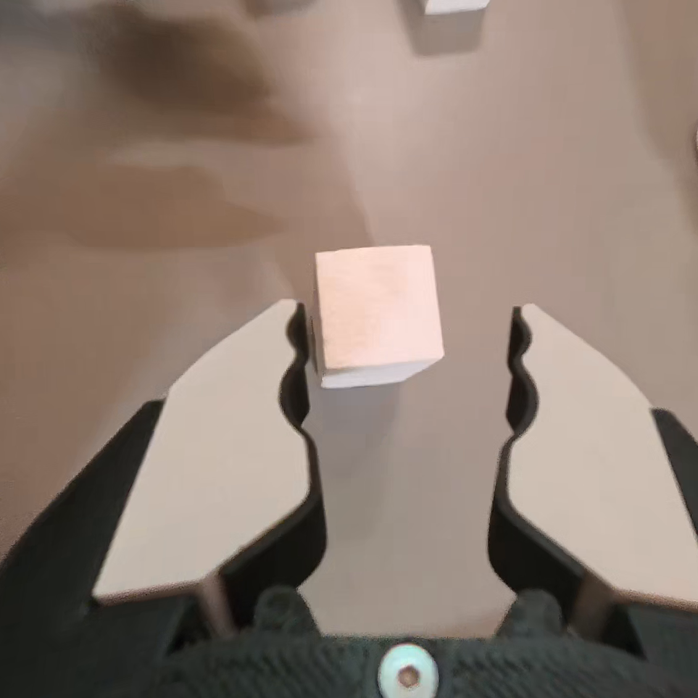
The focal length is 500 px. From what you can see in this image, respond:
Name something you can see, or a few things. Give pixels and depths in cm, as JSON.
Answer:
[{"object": "grey tabletop", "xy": [556, 101], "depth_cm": 33.8}]

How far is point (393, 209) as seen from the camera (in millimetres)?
315

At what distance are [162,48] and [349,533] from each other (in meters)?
0.313

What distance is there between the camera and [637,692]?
4.7cm

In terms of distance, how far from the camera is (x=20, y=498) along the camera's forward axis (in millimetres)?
273

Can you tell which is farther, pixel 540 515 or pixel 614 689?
pixel 540 515

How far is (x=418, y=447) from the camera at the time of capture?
0.291 metres

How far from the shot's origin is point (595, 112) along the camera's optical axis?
33.9 cm

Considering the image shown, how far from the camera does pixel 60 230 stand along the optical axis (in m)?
0.297

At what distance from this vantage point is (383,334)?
20.0 centimetres

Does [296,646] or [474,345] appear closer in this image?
[296,646]

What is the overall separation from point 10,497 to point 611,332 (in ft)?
1.161

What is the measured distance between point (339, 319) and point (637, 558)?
149 mm

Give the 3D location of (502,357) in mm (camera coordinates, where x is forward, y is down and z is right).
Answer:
(304, 5, 100)

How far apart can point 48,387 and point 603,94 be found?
1.334 ft

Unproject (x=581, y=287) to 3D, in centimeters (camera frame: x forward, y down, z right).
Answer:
(31.6, -4.1, 15.9)

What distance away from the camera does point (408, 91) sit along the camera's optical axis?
32.9 centimetres
